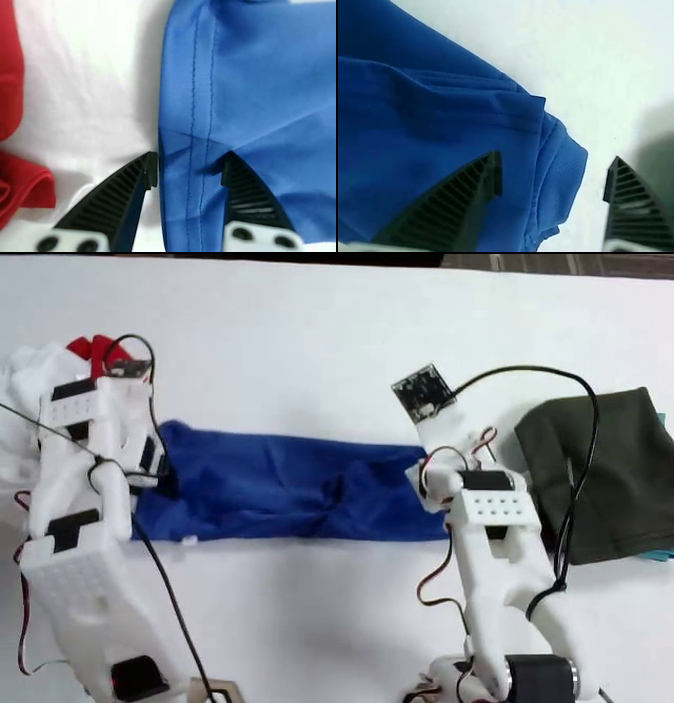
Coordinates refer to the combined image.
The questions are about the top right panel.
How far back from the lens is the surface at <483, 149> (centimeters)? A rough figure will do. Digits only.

14

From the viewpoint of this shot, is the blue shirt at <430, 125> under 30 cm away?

Yes.

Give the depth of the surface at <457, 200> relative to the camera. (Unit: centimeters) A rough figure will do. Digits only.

10

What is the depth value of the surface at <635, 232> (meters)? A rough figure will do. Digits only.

0.08

